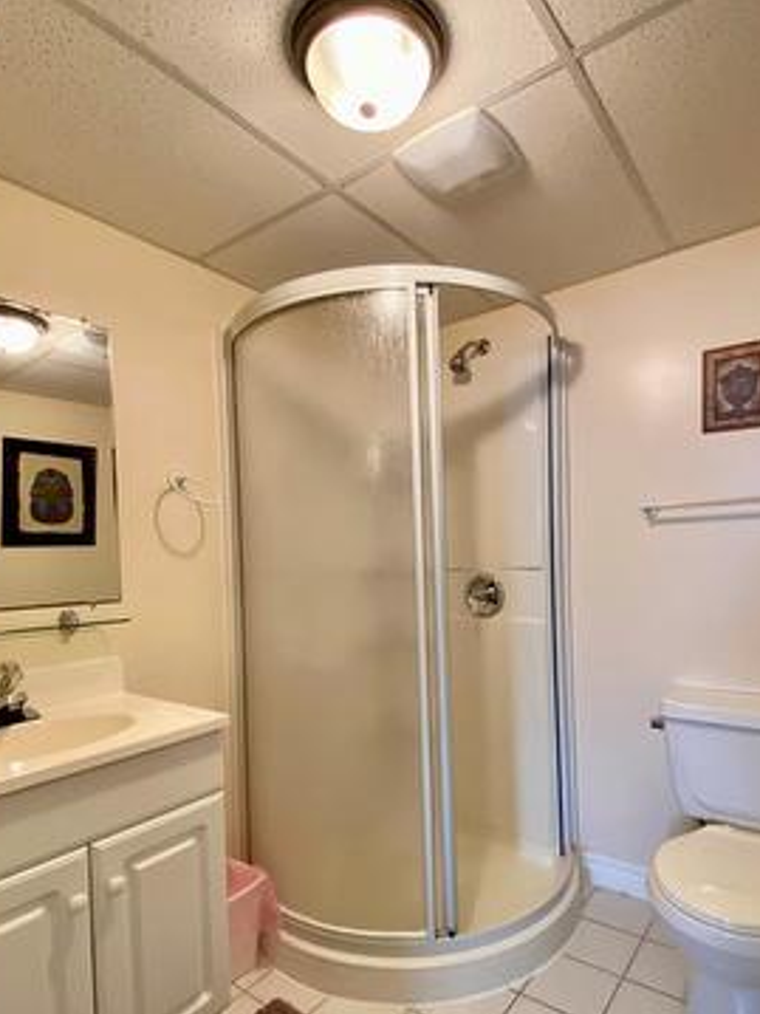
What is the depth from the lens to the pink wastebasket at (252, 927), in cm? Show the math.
Edges: (233, 858), (238, 980)
Real size across the view ≈ 35.9 cm
Apparent size = sqrt((238 - 233)^2 + (980 - 858)^2) = 122 px
Focal length ≈ 580 px
Depth = focal length * real size / apparent size = 580 * 35.9 / 122 = 170.7 cm
